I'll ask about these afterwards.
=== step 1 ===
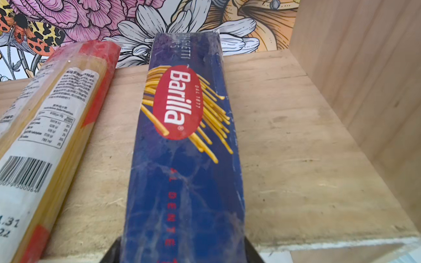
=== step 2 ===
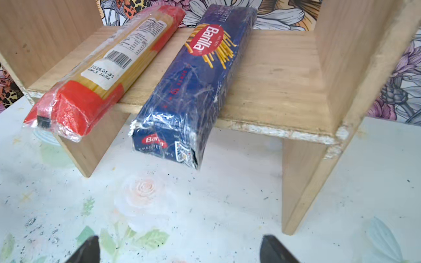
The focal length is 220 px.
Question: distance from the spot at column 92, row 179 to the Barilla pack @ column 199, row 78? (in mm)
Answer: ~356 mm

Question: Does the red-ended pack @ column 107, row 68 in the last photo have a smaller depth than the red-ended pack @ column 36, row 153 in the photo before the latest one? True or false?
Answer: false

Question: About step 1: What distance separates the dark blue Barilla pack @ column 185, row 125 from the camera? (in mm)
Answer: ~110 mm

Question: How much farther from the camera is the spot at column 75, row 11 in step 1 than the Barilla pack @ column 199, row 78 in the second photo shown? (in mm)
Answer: 164 mm

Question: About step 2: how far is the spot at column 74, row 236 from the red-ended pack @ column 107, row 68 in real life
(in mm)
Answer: ~289 mm

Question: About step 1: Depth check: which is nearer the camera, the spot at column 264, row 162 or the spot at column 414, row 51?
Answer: the spot at column 414, row 51

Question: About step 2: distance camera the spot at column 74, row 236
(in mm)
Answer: ~353 mm

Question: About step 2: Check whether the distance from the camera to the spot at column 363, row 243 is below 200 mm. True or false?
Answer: false

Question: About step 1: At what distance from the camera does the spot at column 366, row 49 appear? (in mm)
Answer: ~162 mm

